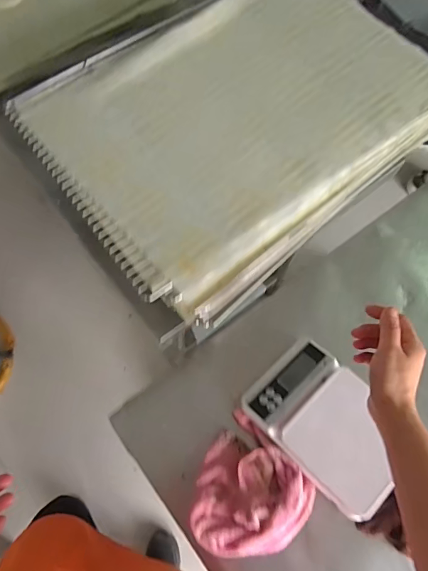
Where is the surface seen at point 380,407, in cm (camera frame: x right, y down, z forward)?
(17.3, 12.8, 44.1)

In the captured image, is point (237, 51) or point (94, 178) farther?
point (237, 51)

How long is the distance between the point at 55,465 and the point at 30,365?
0.32 meters

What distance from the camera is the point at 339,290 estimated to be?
71.8cm

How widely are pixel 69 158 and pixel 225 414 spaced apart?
1.435ft

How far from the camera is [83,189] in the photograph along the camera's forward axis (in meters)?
0.58

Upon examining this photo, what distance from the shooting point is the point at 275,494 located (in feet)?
1.88

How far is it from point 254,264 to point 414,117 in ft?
1.08

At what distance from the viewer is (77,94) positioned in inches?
24.81

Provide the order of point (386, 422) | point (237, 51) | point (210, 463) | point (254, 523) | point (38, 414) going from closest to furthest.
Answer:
point (386, 422) < point (254, 523) < point (210, 463) < point (237, 51) < point (38, 414)

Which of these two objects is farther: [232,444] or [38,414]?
[38,414]

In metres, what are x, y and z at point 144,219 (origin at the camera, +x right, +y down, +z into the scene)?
(-0.093, -0.088, 0.556)

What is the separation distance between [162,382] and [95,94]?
1.478 feet

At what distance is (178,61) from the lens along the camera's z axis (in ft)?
2.13

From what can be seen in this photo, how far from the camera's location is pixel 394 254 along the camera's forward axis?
0.74 meters

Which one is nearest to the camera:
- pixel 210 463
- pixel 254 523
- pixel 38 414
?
pixel 254 523

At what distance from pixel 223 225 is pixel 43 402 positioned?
1.01 m

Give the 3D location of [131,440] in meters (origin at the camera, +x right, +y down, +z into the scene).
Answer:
(-0.121, 0.225, 0.594)

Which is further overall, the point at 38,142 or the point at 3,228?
the point at 3,228

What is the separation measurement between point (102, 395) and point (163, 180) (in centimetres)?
92.0

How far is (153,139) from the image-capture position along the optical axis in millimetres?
599

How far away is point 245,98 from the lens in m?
0.62

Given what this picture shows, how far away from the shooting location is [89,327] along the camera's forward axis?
1.33 meters
